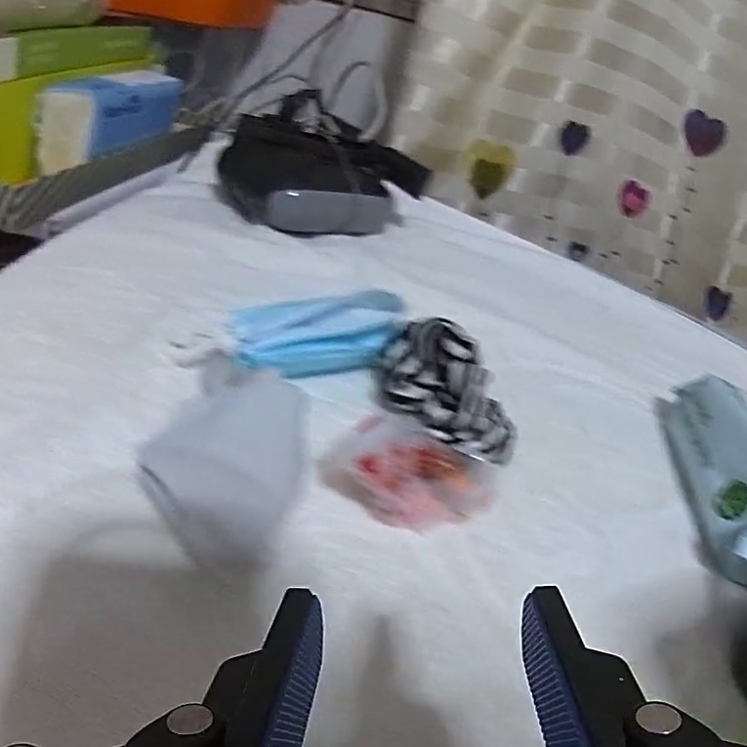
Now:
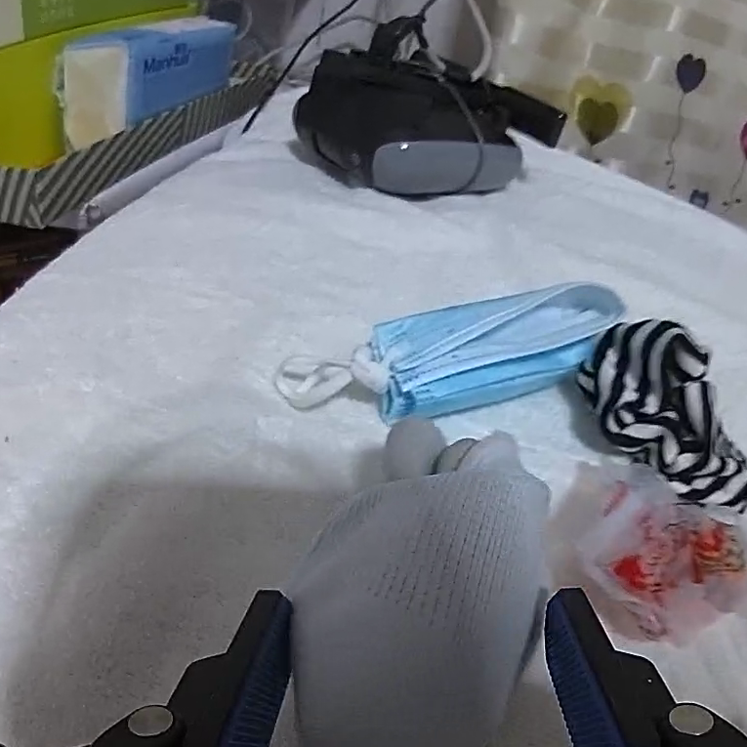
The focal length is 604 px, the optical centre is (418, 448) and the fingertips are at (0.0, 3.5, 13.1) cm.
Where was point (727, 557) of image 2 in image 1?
[449, 466]
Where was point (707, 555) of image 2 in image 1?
[434, 464]
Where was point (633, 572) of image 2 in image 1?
[374, 467]
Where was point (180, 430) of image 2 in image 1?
[98, 370]
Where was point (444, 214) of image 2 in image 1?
[320, 248]
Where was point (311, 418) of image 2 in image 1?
[186, 371]
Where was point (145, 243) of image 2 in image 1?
[90, 251]
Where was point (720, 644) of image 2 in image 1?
[456, 539]
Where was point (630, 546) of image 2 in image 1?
[375, 453]
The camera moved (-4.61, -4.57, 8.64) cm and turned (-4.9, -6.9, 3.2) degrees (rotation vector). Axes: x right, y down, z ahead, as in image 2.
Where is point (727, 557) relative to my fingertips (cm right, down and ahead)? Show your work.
Same point in image 1: (449, 466)
Lens distortion: too large to triangulate
Estimated depth: about 15.5 cm
Right of the camera: about 8.9 cm
Down from the camera: about 3.1 cm
From the fingertips = (right, down, depth) - fingertips = (8.9, 3.1, 15.5) - (0.0, 3.5, 13.1) = (8.9, -0.4, 2.4) cm
Between the fingers? no
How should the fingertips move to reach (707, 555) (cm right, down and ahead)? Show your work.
Same point in image 1: (434, 464)
Lens distortion: too large to triangulate
Estimated depth: about 15.3 cm
Right of the camera: about 8.1 cm
Down from the camera: about 3.0 cm
From the fingertips = (right, down, depth) - fingertips = (8.1, 3.0, 15.3) - (0.0, 3.5, 13.1) = (8.1, -0.5, 2.2) cm
Between the fingers? no
